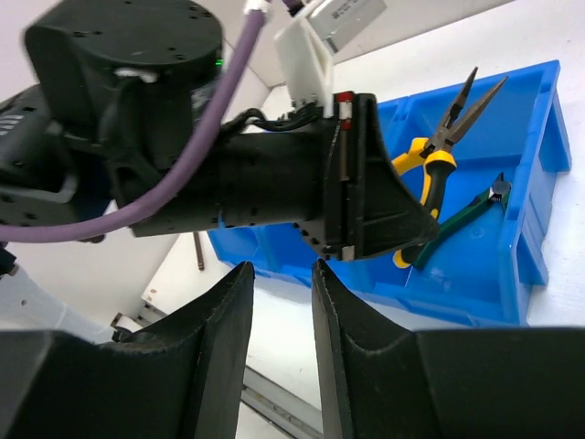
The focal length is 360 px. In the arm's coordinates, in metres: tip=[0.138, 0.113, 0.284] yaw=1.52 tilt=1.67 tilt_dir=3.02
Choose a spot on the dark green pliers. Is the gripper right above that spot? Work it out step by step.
Dark green pliers: at (498, 194)
Where the gripper would land: (491, 431)
Gap right in the picture ≈ 0.098 m
Gap up in the picture ≈ 0.211 m
Picture right, in the arm's axes = (cos(yaw), sin(yaw)) = (cos(1.52), sin(1.52)) = (0.051, 0.999)
Picture up, in the arm's axes = (-sin(yaw), cos(yaw)) = (-0.999, 0.051)
Move = gap right × picture right + gap up × picture up = 0.098 × (0.051, 0.999) + 0.211 × (-0.999, 0.051) = (-0.206, 0.109) m
Goal = tip + move = (0.138, 0.113) + (-0.206, 0.109) = (-0.068, 0.222) m
Length of the move = √((-0.206)² + 0.109²) = 0.233 m
Lined up (within 0.02 m)? 0.233 ≥ 0.02, so no
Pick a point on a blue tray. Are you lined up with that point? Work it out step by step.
Blue tray: at (478, 279)
Where the gripper would land: (491, 431)
Gap right in the picture ≈ 0.041 m, ignoring height (the point only appears left of the landing spot because of the viewpoint)
Gap up in the picture ≈ 0.132 m
Picture right, in the arm's axes = (cos(yaw), sin(yaw)) = (cos(1.52), sin(1.52)) = (0.051, 0.999)
Picture up, in the arm's axes = (-sin(yaw), cos(yaw)) = (-0.999, 0.051)
Move = gap right × picture right + gap up × picture up = 0.041 × (0.051, 0.999) + 0.132 × (-0.999, 0.051) = (-0.130, 0.048) m
Goal = tip + move = (0.138, 0.113) + (-0.130, 0.048) = (0.008, 0.161) m
Length of the move = √((-0.130)² + 0.048²) = 0.139 m
Lined up (within 0.02 m)? 0.139 ≥ 0.02, so no
